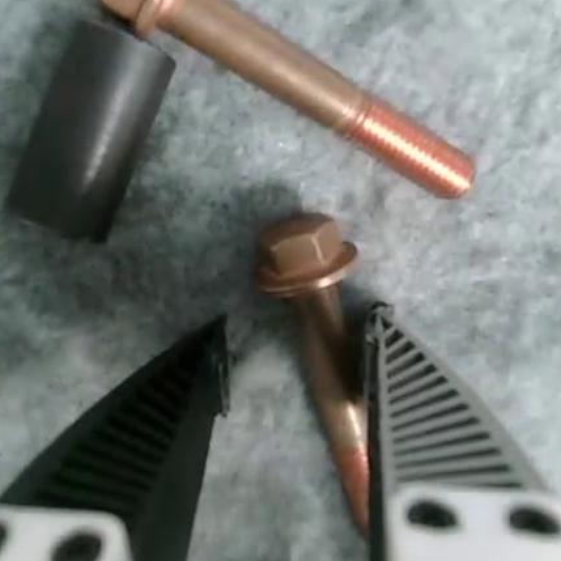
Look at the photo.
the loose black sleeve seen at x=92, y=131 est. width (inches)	0.7
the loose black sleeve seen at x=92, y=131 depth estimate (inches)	3.8
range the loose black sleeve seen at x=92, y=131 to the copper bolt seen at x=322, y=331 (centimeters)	5.5
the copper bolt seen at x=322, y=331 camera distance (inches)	4.4
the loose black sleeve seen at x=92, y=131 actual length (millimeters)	34
